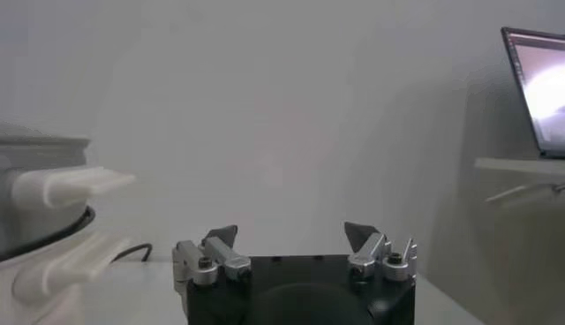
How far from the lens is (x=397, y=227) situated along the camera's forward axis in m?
0.616

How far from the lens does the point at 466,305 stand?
646mm

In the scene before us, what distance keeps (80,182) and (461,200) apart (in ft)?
2.274

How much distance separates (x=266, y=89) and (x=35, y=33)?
0.409m

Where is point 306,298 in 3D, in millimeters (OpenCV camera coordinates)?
(10, 57, 126)

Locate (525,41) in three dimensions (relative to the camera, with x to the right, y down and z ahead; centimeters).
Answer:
(45.3, -23.8, 54.1)

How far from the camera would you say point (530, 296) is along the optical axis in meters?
0.640

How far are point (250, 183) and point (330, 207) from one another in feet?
0.555

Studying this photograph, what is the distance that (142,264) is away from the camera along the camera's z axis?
1.699ft

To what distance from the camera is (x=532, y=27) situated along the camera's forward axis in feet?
2.145

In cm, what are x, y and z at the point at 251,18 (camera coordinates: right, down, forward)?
(-6.3, -28.2, 54.6)

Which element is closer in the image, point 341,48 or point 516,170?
point 516,170

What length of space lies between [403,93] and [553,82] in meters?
0.252

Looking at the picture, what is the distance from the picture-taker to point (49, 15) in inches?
19.64

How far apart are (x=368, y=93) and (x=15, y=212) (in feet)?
1.856

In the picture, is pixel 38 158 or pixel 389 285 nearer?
pixel 389 285

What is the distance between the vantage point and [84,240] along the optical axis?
24.8 cm

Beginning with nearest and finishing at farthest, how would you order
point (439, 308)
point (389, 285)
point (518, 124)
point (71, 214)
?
point (389, 285) → point (71, 214) → point (439, 308) → point (518, 124)

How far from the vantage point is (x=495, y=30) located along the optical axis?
63.4 centimetres

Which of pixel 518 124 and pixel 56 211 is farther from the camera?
pixel 518 124

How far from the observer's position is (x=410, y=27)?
599mm

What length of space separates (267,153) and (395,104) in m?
0.286

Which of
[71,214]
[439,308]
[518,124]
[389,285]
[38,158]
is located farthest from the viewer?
[518,124]
